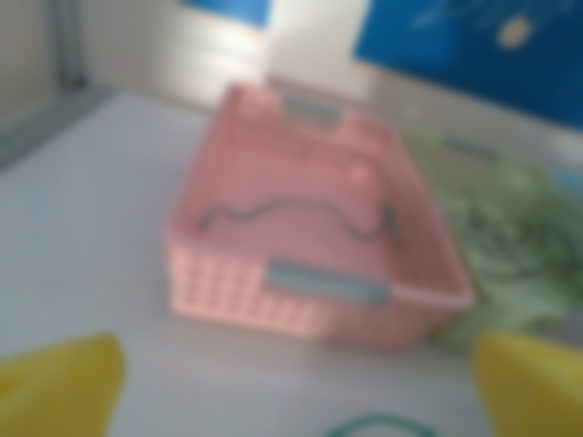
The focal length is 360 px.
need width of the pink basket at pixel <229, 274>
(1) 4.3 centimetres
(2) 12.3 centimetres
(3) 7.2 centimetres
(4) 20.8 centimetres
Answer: 4
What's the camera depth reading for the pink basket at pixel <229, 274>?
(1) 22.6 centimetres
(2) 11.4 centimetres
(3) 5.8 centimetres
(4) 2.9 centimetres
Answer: 1
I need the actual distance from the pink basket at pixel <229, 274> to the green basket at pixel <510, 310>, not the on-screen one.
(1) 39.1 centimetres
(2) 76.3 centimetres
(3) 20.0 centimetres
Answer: 3
